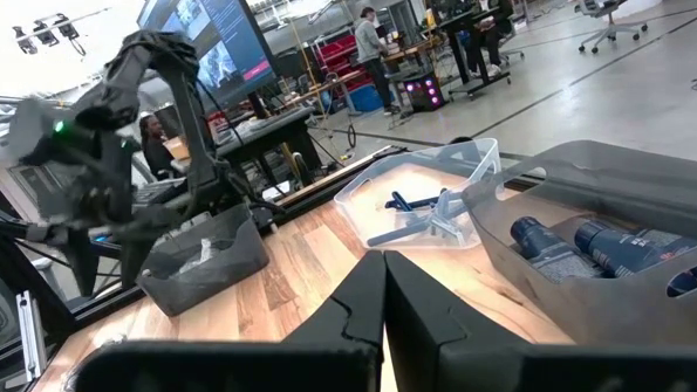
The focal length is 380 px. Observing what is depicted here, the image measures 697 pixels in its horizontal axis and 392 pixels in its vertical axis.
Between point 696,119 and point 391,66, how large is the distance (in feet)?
7.923

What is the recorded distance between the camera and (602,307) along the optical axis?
0.239m

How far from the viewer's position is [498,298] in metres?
0.344

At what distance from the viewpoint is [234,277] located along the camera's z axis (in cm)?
59.6

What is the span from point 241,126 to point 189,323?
0.795m

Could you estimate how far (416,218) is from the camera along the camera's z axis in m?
0.517

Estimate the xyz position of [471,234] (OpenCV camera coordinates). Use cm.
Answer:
(14.0, 4.4, 43.3)

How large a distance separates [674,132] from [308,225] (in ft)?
6.649

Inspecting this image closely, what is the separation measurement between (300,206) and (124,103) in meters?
0.364

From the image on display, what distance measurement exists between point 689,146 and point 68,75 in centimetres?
495.4

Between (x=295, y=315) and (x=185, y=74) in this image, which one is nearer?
(x=295, y=315)

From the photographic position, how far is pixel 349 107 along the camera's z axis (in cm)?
417.0

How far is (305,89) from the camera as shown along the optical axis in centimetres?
396.3

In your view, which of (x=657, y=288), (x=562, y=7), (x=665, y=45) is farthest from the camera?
(x=562, y=7)

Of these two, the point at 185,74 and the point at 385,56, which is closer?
the point at 185,74

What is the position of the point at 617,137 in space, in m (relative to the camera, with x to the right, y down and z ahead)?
(1.417, -0.308, 1.994)

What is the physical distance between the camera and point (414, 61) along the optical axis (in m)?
3.535

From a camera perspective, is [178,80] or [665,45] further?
[665,45]

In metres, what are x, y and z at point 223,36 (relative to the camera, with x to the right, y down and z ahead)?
(-0.332, -0.422, 1.008)

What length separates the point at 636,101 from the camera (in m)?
2.287

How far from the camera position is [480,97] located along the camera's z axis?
3.418 metres

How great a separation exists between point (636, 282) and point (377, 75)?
3.787 meters

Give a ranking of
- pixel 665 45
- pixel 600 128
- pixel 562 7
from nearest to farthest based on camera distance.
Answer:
pixel 600 128 < pixel 665 45 < pixel 562 7
